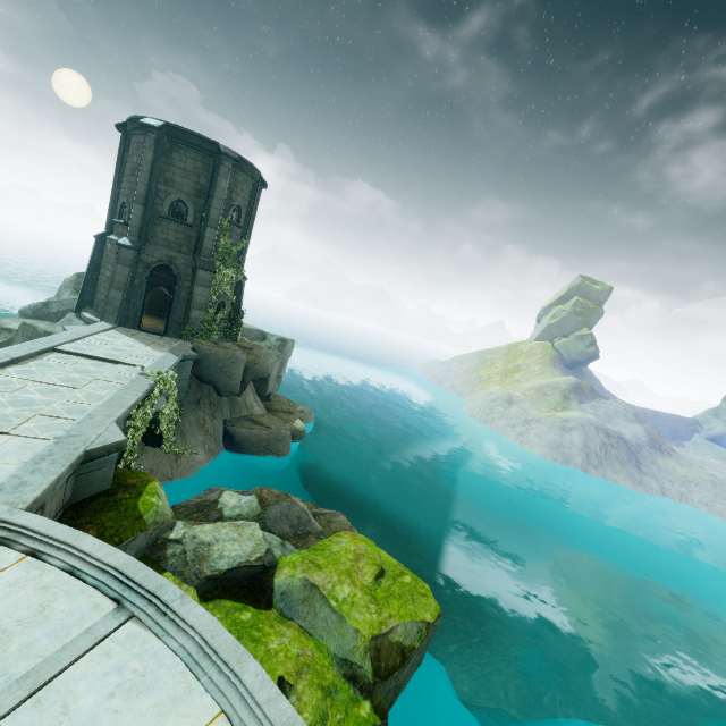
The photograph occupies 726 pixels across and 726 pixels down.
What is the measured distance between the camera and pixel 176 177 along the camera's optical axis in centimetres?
1753

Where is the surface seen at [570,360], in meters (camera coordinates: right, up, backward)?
(34.04, 0.47, -59.69)

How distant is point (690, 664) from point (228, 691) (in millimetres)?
29430

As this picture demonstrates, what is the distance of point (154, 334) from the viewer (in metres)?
18.7

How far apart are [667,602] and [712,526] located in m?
14.7

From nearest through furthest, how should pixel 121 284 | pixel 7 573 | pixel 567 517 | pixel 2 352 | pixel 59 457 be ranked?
pixel 7 573
pixel 59 457
pixel 2 352
pixel 121 284
pixel 567 517

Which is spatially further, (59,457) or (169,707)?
(59,457)

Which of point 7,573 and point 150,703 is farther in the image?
point 7,573

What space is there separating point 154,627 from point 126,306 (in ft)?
57.4

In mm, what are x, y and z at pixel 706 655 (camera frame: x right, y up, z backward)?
(19733, -16798, -20875)

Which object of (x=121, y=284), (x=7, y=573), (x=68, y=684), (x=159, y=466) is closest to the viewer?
(x=68, y=684)

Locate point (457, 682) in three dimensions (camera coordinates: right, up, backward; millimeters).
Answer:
(4273, -14405, -16375)

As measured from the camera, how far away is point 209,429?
60.7ft

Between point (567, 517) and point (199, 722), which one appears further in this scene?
point (567, 517)

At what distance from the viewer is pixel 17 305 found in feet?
244

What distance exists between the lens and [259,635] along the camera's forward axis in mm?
7180

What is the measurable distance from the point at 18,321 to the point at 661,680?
39.3 m

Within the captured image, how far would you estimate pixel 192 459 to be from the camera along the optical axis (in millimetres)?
16688

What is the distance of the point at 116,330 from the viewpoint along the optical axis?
16.9 metres

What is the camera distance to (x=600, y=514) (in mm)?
30531

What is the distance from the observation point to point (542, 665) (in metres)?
16.8

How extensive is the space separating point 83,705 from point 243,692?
55.4 inches

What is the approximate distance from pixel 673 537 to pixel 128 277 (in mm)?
42445
